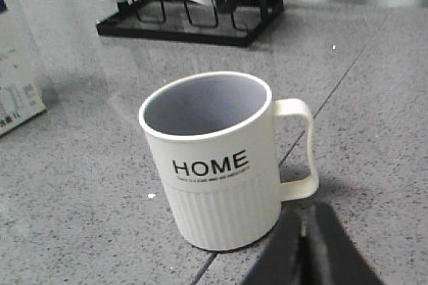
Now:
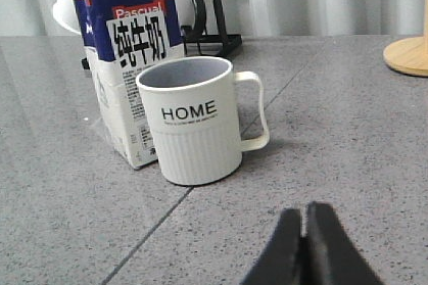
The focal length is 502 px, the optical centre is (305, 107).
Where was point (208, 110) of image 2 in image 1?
[237, 164]
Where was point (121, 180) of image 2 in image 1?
[125, 227]
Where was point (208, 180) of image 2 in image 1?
[237, 245]
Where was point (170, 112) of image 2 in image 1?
[184, 167]
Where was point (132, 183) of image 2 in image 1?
[139, 235]
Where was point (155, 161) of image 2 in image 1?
hidden
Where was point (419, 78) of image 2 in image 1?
out of view
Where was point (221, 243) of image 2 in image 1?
out of view
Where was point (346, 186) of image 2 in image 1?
[426, 280]
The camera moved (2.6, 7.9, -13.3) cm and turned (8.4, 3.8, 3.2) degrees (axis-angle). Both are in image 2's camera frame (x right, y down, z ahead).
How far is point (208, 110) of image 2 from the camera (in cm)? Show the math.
Match in image 1: (237, 164)
Lens distortion: small
Corrected for the turn = (237, 164) rotated by (-8.4, -3.8, -3.2) degrees = (206, 246)
Shift in y = 246 − 110 = 136 px
Pixels from centre = 246 − 107 = 139 px
Depth = (focal length × move down − pixels from centre × move ahead) ÷ shift = (502 × 7.9 − 139 × (-13.3)) ÷ 136 = (3965.8 − (-1848.7)) ÷ 136 = 5814.5 ÷ 136 = 42.8 cm
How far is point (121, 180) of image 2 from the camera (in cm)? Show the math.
Match in image 1: (125, 227)
Lens distortion: small
Corrected for the turn = (125, 227) rotated by (-8.4, -3.8, -3.2) degrees = (86, 325)
Shift in y = 325 − 180 = 145 px
Pixels from centre = 325 − 107 = 218 px
Depth = (focal length × move down − pixels from centre × move ahead) ÷ shift = (502 × 7.9 − 218 × (-13.3)) ÷ 145 = (3965.8 − (-2899.4)) ÷ 145 = 6865.2 ÷ 145 = 47.3 cm
